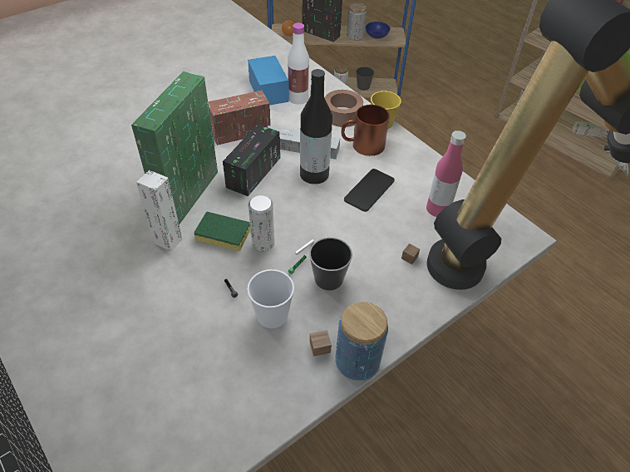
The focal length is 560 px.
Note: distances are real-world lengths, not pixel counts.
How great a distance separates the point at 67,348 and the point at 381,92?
1027 mm

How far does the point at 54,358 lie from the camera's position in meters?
1.09

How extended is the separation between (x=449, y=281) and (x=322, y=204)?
1.211 feet

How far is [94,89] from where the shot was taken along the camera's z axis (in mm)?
1671

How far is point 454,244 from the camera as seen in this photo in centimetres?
114.3

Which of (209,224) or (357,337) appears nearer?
(357,337)

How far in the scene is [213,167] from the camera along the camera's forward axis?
4.634 ft

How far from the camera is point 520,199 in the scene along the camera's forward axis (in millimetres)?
2348

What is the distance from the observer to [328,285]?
1195mm

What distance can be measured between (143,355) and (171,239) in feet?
0.90

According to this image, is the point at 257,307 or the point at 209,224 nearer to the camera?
the point at 257,307

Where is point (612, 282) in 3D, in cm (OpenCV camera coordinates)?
(110.6, 17.5, 207.1)

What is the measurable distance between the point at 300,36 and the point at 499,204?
0.75 meters

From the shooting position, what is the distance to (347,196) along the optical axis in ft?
4.57

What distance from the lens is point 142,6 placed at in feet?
6.58

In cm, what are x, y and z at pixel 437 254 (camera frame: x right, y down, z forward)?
(27.3, 4.2, 124.3)

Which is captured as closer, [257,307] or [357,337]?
[357,337]

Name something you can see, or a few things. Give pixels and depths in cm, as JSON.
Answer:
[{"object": "box", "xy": [159, 209], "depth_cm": 117.0}, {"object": "cup", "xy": [271, 294], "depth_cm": 116.9}]
